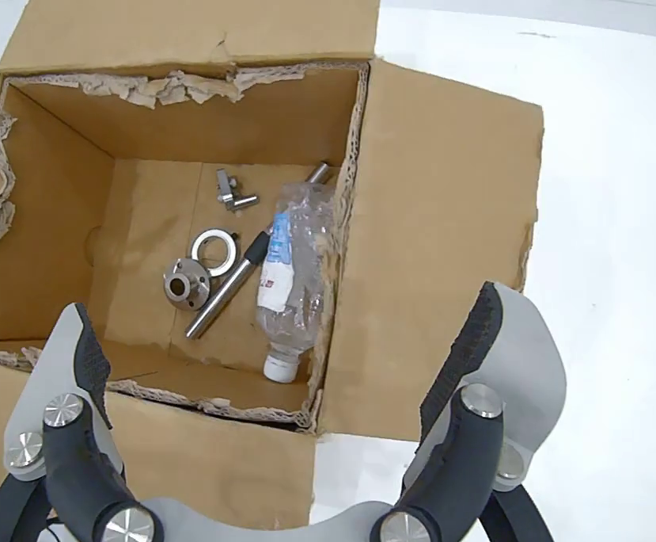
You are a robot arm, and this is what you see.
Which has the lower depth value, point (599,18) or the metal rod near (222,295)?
metal rod near (222,295)

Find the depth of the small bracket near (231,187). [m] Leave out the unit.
0.386

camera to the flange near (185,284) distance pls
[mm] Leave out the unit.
375

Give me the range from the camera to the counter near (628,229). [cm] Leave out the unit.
36.5

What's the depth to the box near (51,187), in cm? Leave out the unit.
33.9

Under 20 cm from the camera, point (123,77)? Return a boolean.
false

